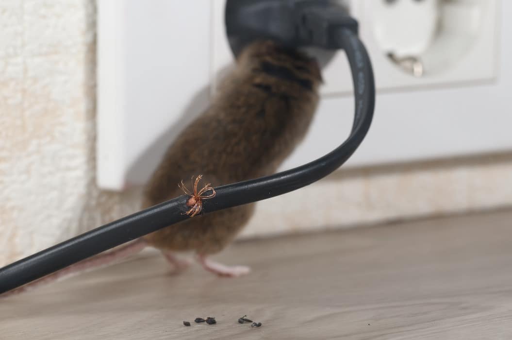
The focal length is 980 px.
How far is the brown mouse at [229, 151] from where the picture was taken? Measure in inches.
Approx. 11.6 inches
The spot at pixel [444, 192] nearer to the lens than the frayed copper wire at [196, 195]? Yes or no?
No
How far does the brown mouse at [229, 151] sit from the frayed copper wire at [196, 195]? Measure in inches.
Approx. 2.9 inches
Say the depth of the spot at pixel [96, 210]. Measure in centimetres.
Approx. 30.3 centimetres
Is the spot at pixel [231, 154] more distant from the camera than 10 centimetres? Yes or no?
Yes
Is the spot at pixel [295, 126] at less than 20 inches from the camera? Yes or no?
Yes
